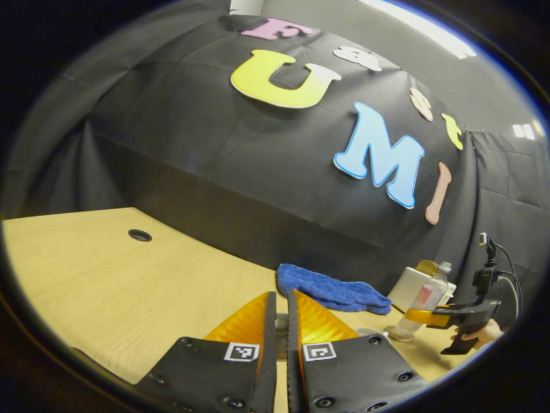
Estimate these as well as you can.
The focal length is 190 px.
From the camera's viewpoint, the farther of pixel (333,249) and pixel (337,294) is pixel (333,249).
The distance from the camera to pixel (319,337) is 2.5 inches.
The range from the camera to pixel (410,228) is 22.5 inches.
The distance from the camera to pixel (258,162) comes out to 19.5 inches.
In camera coordinates, pixel (202,201) has a depth of 19.0 inches.
Looking through the camera, pixel (286,225) is about 20.1 inches away.
